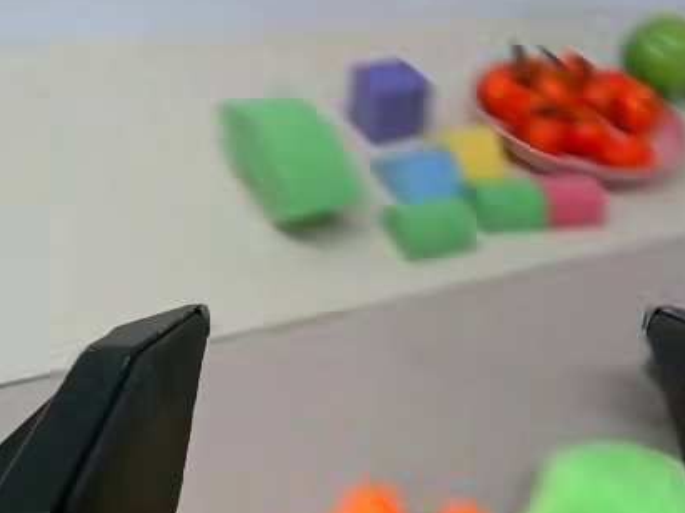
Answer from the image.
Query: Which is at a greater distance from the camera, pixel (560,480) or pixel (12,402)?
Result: pixel (12,402)
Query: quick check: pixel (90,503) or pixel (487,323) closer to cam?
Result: pixel (90,503)
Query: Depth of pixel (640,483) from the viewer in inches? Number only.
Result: 10.6
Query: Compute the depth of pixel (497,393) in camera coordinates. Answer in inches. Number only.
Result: 14.2
